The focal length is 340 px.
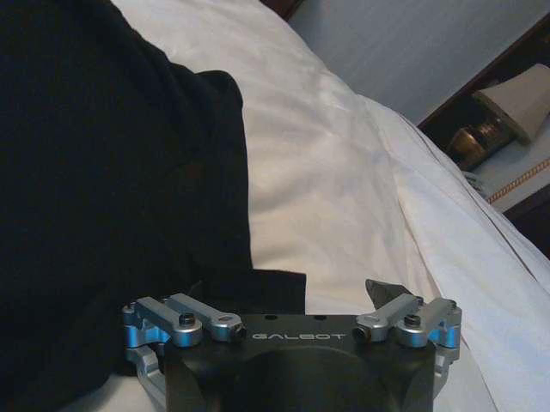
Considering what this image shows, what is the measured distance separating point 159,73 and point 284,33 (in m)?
0.840

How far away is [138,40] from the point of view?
0.245m

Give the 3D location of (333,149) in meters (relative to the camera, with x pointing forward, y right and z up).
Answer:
(0.491, 0.090, 0.086)

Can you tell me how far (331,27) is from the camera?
293.0 cm

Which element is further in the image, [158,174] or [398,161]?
[398,161]

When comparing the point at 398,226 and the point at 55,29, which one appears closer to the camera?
the point at 55,29

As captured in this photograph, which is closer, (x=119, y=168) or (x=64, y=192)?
(x=64, y=192)

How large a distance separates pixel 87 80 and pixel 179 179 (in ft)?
0.262

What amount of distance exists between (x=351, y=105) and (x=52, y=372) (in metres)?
0.824

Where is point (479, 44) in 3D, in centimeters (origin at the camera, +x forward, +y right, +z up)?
(284.8, 177.4, 140.7)

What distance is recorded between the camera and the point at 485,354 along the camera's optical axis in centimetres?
35.2

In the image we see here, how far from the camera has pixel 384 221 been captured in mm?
448

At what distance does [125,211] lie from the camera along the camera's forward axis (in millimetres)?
172

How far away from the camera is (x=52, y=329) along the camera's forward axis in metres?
0.120

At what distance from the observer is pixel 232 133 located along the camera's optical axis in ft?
0.887

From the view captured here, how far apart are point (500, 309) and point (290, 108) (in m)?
0.364

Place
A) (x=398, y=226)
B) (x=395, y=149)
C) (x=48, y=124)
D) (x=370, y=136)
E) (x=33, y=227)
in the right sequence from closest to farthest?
(x=33, y=227) → (x=48, y=124) → (x=398, y=226) → (x=370, y=136) → (x=395, y=149)

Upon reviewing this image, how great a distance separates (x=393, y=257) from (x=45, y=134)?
0.355m

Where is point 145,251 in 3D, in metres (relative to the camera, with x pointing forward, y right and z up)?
(0.168, -0.063, -0.022)

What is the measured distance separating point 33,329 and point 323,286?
18.0cm

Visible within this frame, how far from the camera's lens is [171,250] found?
18.2cm

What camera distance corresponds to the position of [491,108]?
1909 mm

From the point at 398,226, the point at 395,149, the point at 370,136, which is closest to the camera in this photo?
the point at 398,226
